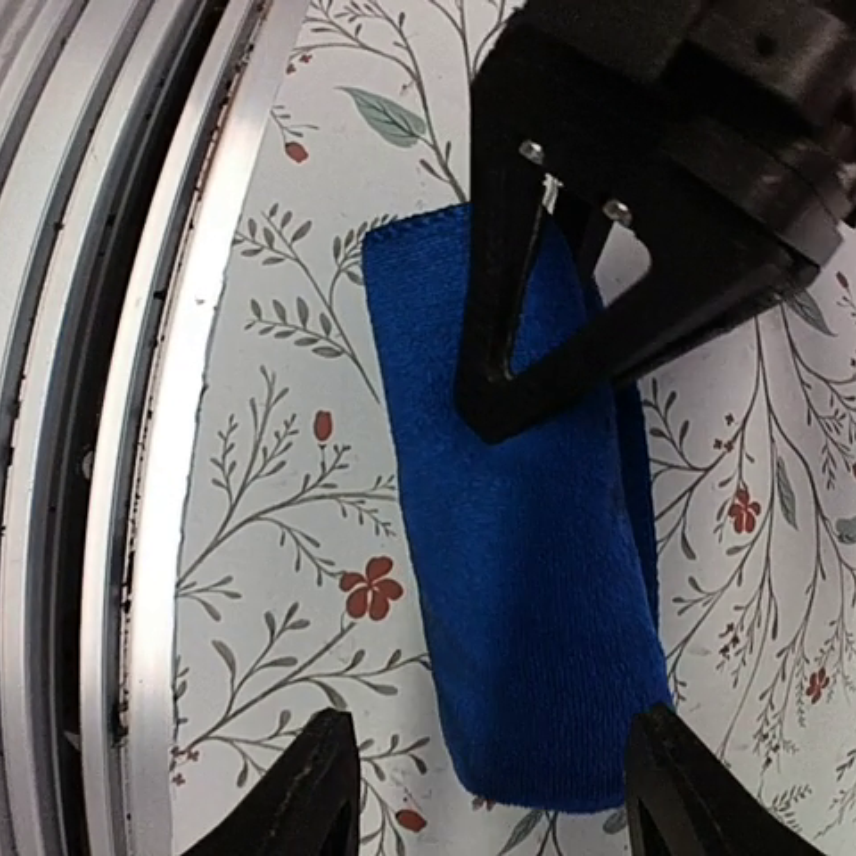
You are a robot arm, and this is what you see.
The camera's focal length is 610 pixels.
Operator: The blue cloth near (530, 535) within 0.07 m of the fingers' ends? True or false?
Robot: true
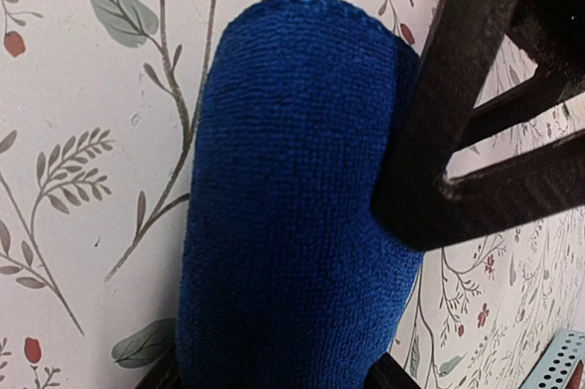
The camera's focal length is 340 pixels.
Operator: The blue cloth near (297, 282) within 0.1 m of the fingers' ends? True or false?
Robot: true
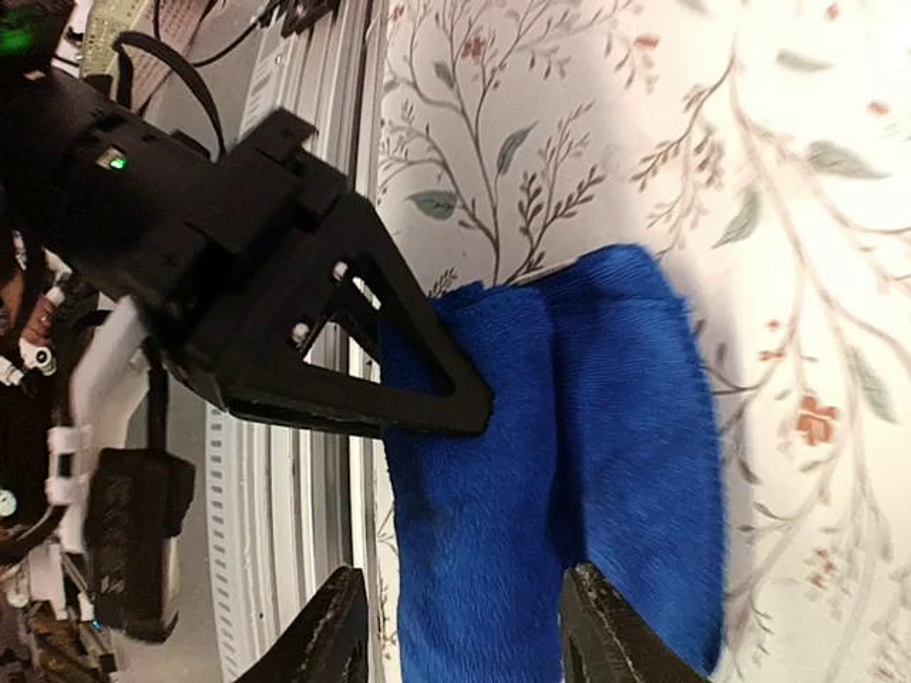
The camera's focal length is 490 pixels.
Operator: The blue cloth near (592, 466) within 0.03 m of the fingers' ends? True or false?
Robot: false
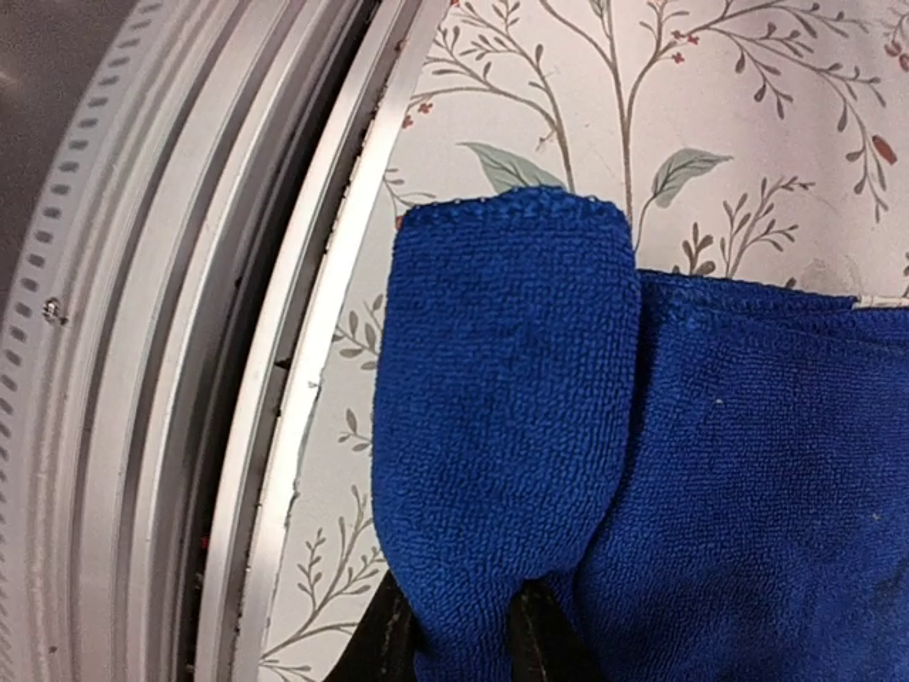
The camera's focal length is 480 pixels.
Operator: The blue cloth near (730, 543) within 0.085 m of the fingers' ends? True or false?
Robot: true
